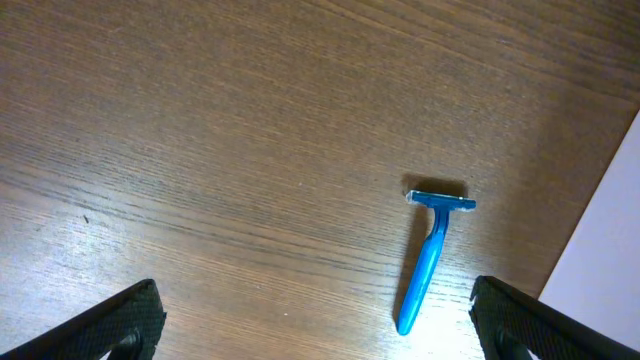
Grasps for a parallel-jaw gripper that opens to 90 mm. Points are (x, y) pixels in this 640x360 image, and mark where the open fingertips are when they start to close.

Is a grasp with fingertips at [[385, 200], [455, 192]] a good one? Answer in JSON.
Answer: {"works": false, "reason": "slips"}

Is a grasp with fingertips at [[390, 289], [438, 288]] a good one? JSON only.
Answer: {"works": true}

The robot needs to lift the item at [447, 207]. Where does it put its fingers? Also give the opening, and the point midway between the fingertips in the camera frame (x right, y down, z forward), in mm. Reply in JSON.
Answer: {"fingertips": [[395, 266], [447, 266]], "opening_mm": 37, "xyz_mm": [70, 60, 226]}

